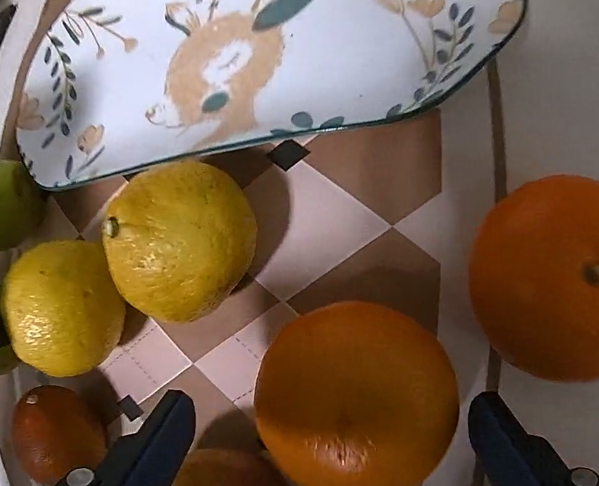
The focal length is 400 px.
The large dimpled orange at (356, 402) — depth?
Answer:
3.5 inches.
Find the distance between the spot at pixel (80, 247) and the camera.
Answer:
5.8 inches.
Depth reading at the spot at pixel (512, 434)?
Answer:
2.9 inches.
How far away does the spot at pixel (487, 370) sit from the point where this was shot?
Answer:
4.5 inches.
which one closer to camera, the spot at pixel (224, 421) or the spot at pixel (479, 0)?
Answer:
The spot at pixel (479, 0).
